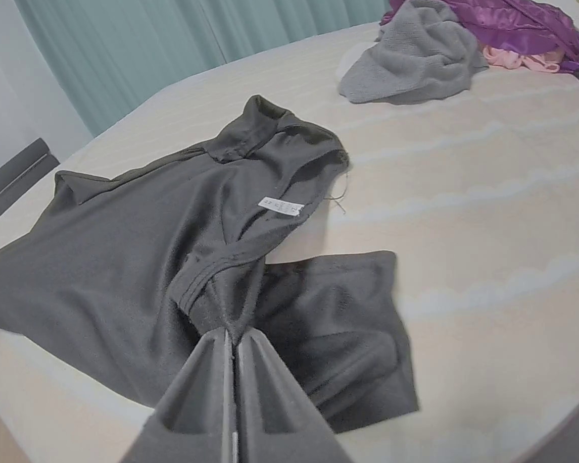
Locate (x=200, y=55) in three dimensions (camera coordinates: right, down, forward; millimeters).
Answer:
(-526, -1123, 1368)

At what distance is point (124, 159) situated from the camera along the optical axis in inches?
18.30

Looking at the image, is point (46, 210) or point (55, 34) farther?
point (55, 34)

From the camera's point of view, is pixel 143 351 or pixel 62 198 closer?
pixel 143 351

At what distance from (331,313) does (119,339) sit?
0.128 m

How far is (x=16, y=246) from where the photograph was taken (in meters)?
0.266

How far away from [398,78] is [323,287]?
0.287m

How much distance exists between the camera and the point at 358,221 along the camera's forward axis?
198mm

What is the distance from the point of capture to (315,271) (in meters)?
0.170

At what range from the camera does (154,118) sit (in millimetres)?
669

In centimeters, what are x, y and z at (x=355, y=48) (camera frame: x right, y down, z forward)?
(13.3, -31.7, 40.5)

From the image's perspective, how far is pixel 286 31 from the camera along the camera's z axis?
4.049 ft

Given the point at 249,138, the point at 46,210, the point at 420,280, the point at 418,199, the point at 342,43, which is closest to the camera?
the point at 420,280

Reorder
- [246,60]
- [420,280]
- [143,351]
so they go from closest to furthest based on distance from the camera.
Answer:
[143,351] < [420,280] < [246,60]

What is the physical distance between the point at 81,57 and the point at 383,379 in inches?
99.69

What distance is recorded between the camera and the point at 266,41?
129.0 cm

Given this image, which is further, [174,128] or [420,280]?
[174,128]

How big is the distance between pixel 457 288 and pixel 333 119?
0.253m

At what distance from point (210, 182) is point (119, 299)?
0.459 ft

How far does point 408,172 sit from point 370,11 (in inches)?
57.27

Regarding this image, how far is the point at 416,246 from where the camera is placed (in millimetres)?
171

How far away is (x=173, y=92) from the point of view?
984mm

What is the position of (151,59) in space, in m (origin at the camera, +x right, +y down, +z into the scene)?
(-0.908, -1.186, 1.394)
